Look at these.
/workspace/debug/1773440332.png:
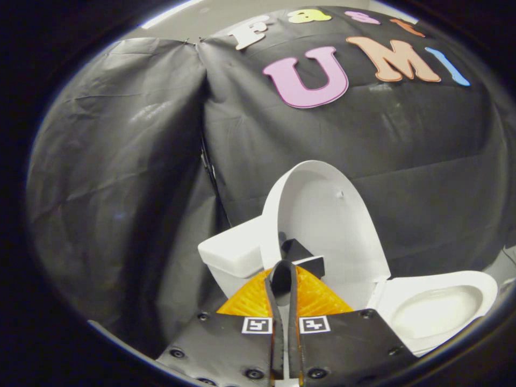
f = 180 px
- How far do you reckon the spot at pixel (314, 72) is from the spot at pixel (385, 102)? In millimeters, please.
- roughly 280mm
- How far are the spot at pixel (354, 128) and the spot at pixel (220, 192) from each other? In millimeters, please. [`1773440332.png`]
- roughly 573mm
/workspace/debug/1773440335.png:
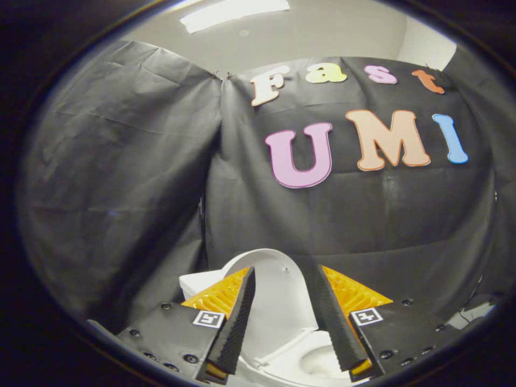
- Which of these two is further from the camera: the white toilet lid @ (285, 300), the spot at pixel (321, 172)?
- the spot at pixel (321, 172)
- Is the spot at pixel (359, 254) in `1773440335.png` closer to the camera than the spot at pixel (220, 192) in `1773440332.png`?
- yes
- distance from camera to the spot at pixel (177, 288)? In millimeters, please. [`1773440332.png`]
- roughly 421mm
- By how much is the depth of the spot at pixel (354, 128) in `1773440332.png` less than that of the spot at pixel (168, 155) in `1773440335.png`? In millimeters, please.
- 208mm
